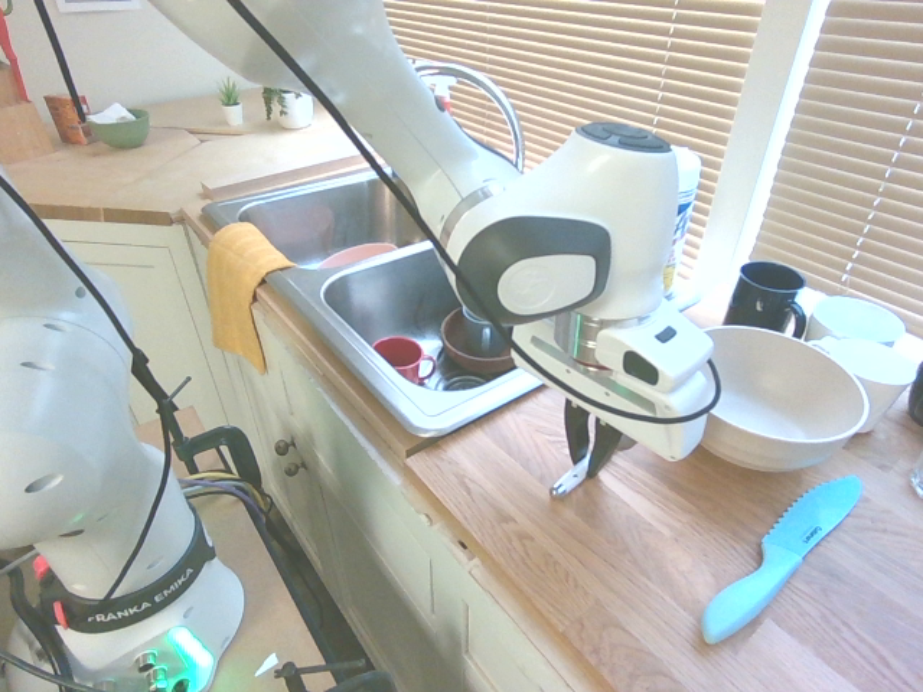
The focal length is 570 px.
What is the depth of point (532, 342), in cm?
55.3
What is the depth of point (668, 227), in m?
0.399
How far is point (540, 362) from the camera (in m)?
0.555
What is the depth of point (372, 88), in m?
0.391
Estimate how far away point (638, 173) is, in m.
0.370
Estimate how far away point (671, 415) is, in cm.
44.2
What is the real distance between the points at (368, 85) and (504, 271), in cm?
15.8
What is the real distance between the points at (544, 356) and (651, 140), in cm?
23.0
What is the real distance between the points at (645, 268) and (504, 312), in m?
0.111
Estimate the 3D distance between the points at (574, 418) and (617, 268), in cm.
20.2
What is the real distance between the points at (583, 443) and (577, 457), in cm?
2.0
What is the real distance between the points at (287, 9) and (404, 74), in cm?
14.6
